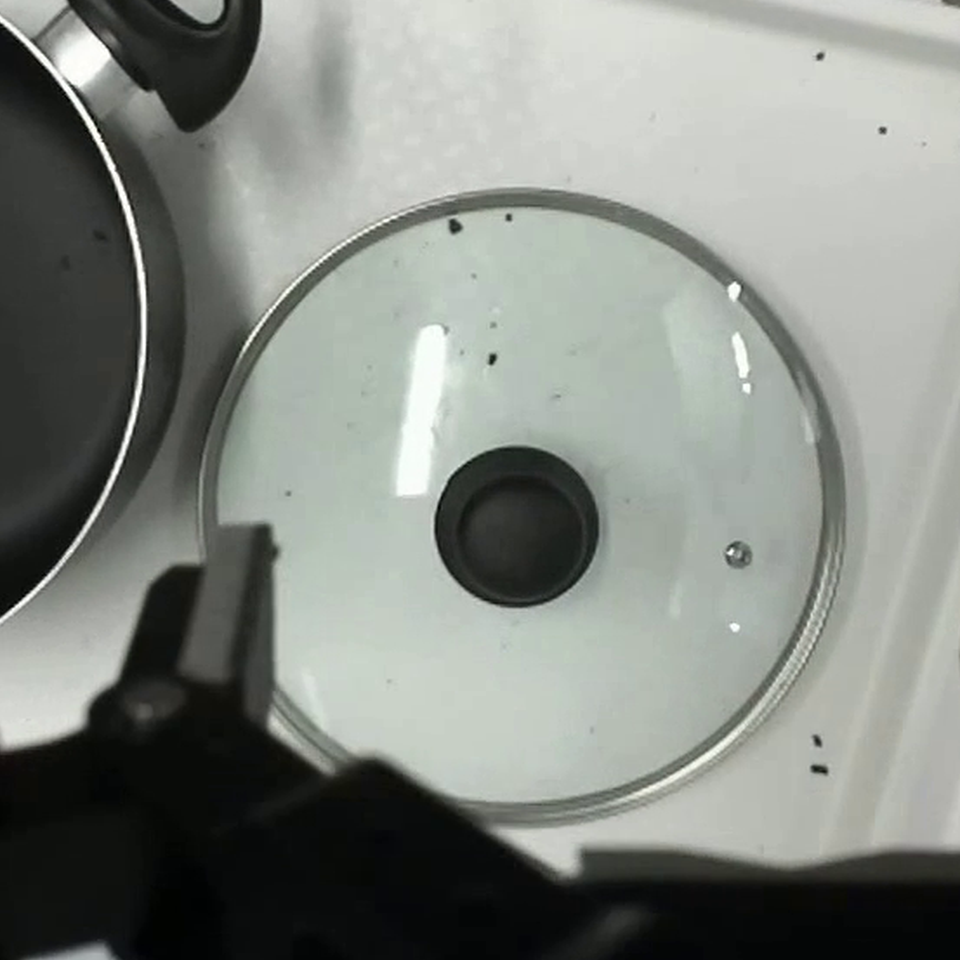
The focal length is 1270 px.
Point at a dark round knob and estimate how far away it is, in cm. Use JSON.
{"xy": [518, 516], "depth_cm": 44.1}
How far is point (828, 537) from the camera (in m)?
0.485
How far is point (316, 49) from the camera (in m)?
0.488
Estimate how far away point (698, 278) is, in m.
0.484
